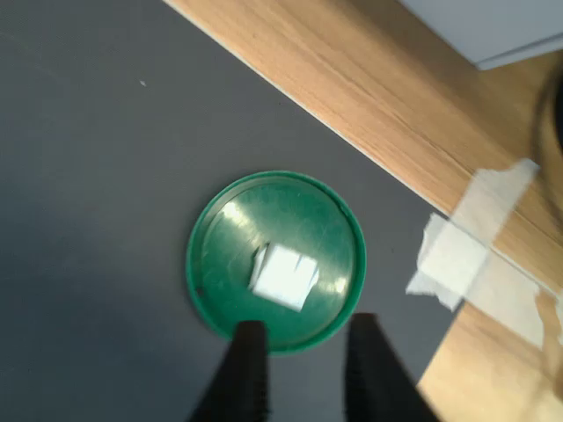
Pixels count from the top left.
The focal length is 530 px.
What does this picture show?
A small white block sits in a round green lid-like dish on a dark mat, with a wooden surface and pale tape beside it and dark gripper fingers at the bottom edge.
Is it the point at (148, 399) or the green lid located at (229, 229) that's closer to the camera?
The point at (148, 399).
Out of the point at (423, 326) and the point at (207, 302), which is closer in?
The point at (207, 302).
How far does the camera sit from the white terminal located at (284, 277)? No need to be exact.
0.25 m.
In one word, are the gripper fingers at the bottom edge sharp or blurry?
Blurry
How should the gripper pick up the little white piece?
Close the fingers gently on its opposite sides and lift it straight up.
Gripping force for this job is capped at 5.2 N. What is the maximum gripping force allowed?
The maximum gripping force is 5.2 N.
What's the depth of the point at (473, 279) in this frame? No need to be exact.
0.29 m.
